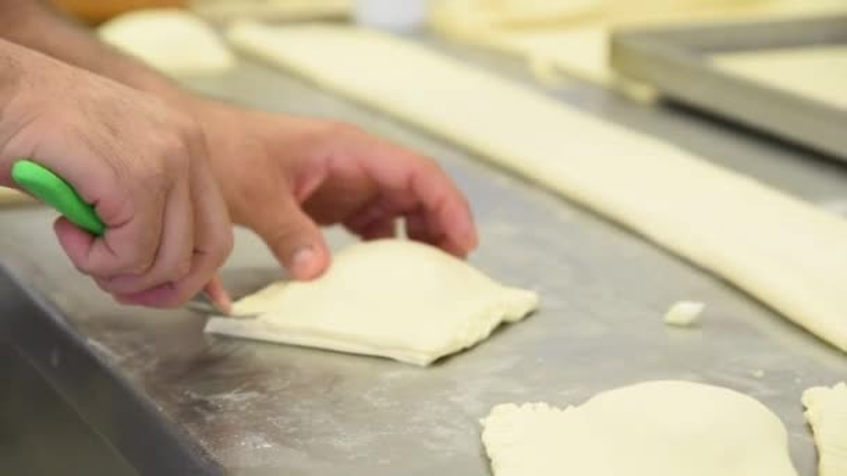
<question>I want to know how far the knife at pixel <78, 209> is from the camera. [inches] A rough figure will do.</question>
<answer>33 in.</answer>
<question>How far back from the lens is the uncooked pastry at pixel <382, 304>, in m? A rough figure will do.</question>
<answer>0.98 m.</answer>
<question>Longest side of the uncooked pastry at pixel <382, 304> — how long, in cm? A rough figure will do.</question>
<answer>15 cm.</answer>
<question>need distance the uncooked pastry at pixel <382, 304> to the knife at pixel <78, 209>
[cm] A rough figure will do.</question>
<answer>18 cm.</answer>
